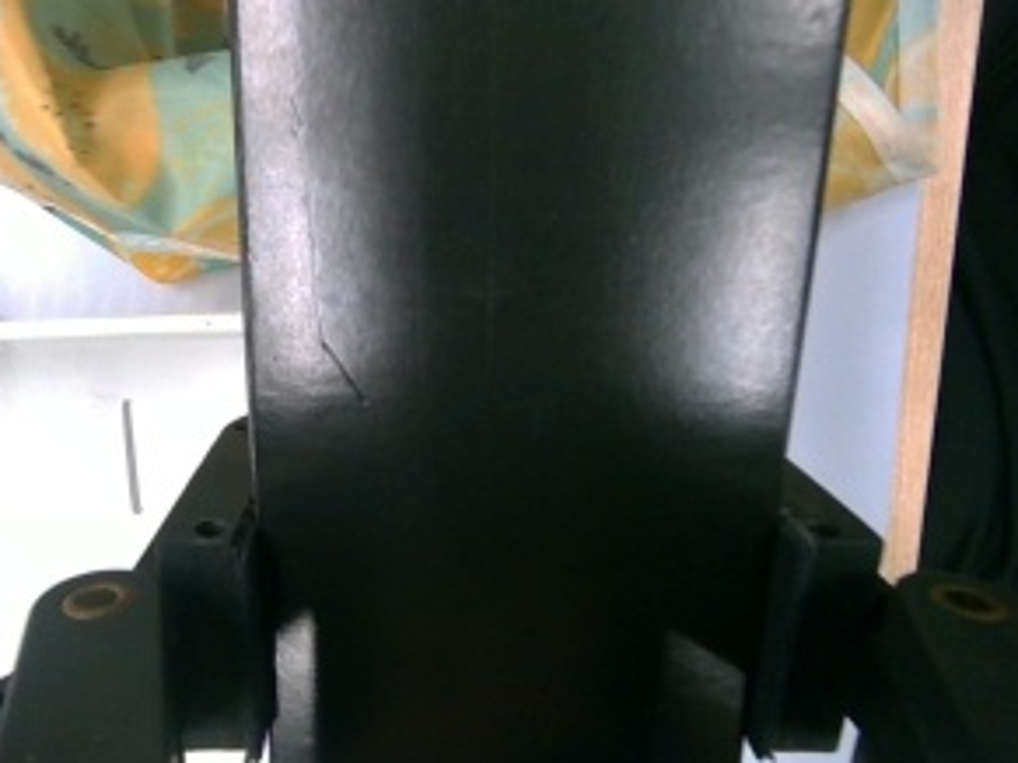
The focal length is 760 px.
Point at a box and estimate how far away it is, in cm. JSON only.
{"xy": [533, 404], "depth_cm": 7.3}
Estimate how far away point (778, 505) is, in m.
0.075
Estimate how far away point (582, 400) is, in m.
0.073
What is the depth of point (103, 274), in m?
0.222
